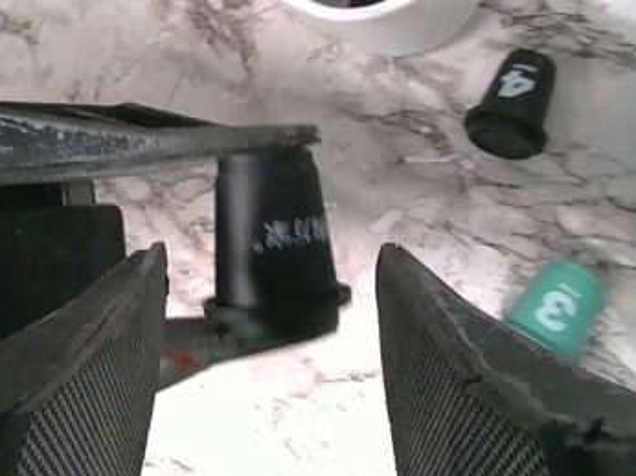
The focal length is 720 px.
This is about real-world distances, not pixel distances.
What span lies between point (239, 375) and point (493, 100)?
177 mm

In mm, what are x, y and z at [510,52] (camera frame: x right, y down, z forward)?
(92, -89, 344)

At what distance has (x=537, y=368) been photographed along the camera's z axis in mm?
88

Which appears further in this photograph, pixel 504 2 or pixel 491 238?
pixel 504 2

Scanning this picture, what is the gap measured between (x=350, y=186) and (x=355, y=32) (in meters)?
0.077

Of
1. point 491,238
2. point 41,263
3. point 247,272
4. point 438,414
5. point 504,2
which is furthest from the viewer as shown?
point 504,2

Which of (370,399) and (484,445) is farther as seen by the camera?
(370,399)

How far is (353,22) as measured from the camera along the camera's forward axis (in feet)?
1.023

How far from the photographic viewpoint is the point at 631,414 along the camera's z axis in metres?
0.069

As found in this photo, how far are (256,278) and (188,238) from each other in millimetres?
235

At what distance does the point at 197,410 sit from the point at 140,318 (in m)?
0.259

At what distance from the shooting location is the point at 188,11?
0.440 metres

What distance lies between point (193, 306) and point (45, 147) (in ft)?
0.732

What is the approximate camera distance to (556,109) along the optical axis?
327mm

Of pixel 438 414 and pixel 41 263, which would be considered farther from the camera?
pixel 41 263

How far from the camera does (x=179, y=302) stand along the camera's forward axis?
1.267 feet

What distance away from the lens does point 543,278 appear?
11.38 inches

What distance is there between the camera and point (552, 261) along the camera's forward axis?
11.53 inches

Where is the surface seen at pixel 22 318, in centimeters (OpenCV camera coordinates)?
(-8.1, 2.2, 19.6)

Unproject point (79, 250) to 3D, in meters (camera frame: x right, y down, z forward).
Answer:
(-0.071, 0.004, 0.212)

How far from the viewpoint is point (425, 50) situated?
35.8 cm

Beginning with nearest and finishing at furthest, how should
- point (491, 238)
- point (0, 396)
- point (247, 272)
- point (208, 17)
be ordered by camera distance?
point (0, 396) → point (247, 272) → point (491, 238) → point (208, 17)

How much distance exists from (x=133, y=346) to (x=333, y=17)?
232 millimetres
